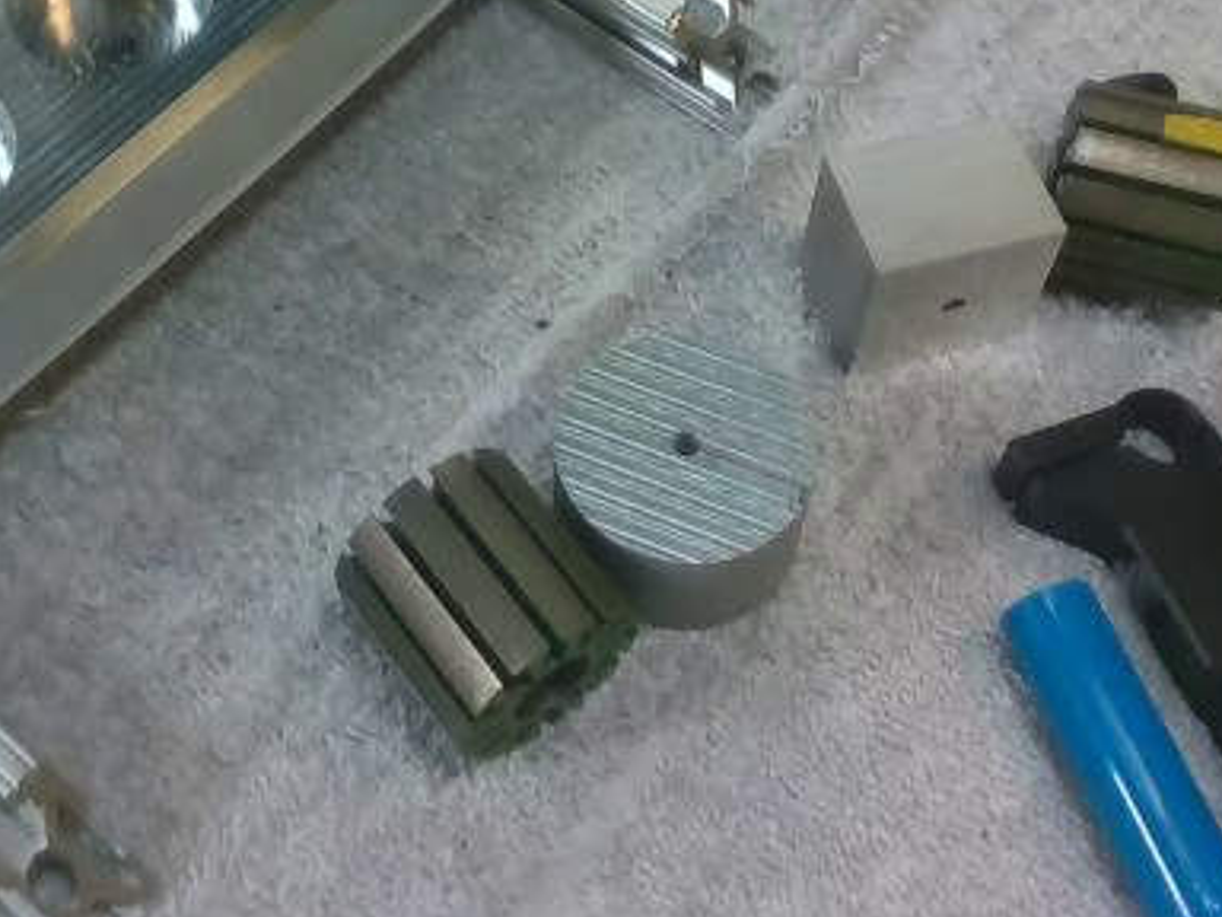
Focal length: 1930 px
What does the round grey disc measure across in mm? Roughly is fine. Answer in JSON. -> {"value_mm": 45}
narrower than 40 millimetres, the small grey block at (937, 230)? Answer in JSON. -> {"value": false}
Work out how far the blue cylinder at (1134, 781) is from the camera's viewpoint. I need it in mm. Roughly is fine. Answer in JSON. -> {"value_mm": 331}
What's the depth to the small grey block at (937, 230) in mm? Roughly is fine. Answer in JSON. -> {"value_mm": 365}
